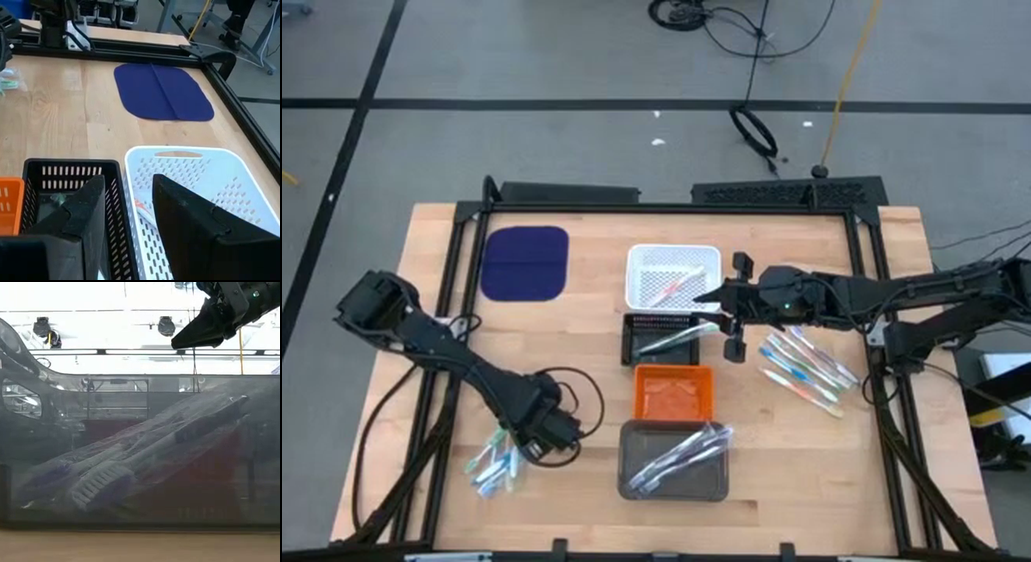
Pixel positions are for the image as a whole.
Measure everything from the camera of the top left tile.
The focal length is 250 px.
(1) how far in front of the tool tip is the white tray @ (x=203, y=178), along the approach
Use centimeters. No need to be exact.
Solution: 20 cm
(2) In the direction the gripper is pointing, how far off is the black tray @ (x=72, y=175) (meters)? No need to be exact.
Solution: 0.18 m
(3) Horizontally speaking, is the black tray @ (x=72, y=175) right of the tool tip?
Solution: no
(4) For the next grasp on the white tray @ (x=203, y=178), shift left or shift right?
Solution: right
